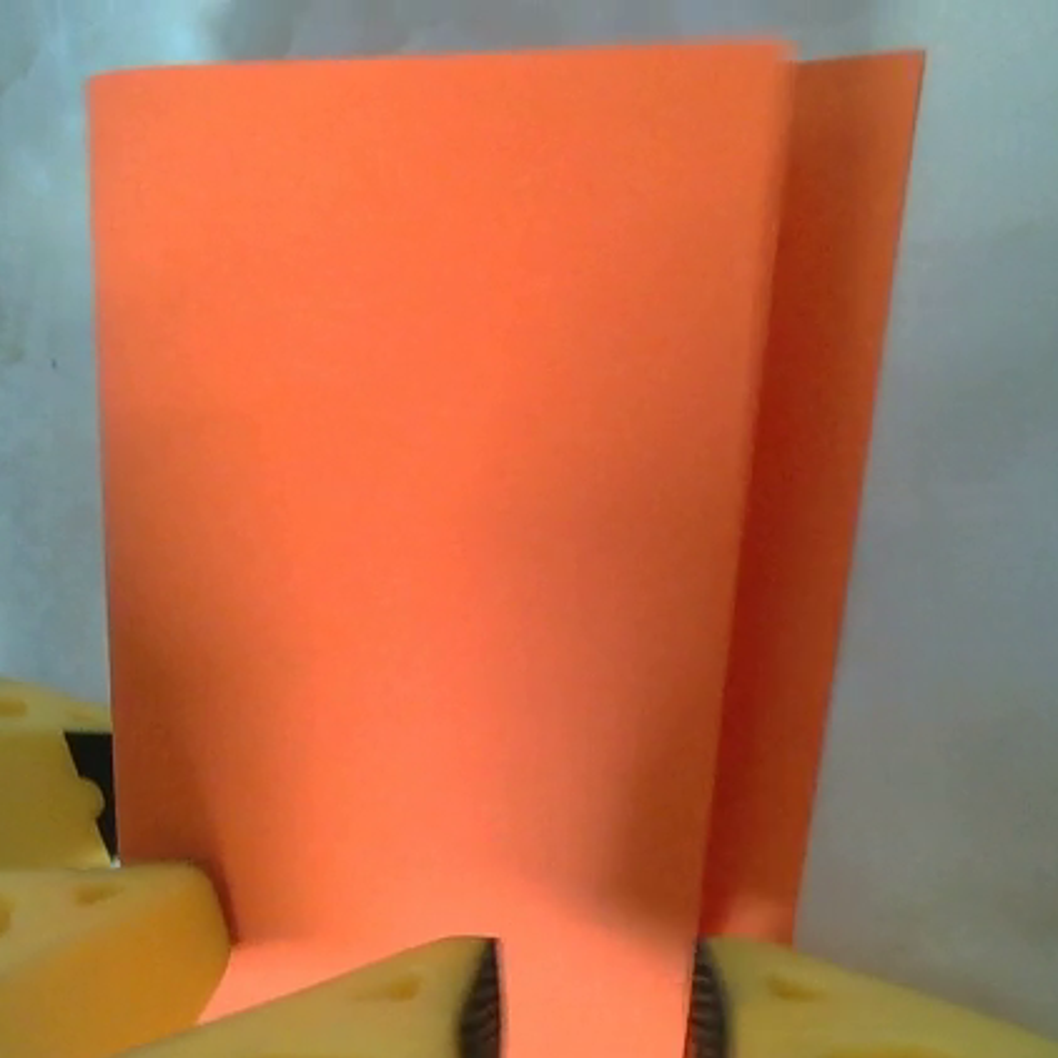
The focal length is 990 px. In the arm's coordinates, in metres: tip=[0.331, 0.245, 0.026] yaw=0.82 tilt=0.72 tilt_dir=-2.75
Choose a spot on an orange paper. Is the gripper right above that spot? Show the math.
Orange paper: at (432, 307)
Going straight down, the gripper lands at: (655, 946)
Offset right in the picture ≈ -0.018 m
Offset up in the picture ≈ 0.063 m
Picture right, in the arm's axes = (cos(yaw), sin(yaw)) = (cos(0.82), sin(0.82)) = (0.682, 0.731)
Picture up, in the arm's axes = (-sin(yaw), cos(yaw)) = (-0.731, 0.682)
Move = offset right * picture right + offset up * picture up = -0.018 * (0.682, 0.731) + 0.063 * (-0.731, 0.682) = (-0.058, 0.030) m
New position = tip + move = (0.331, 0.245) + (-0.058, 0.030) = (0.273, 0.275) m
Distance to move = sqrt((-0.058)^2 + 0.030^2) = 0.065 m
Lined up (within 0.02 m)? 0.065 >= 0.02, so no
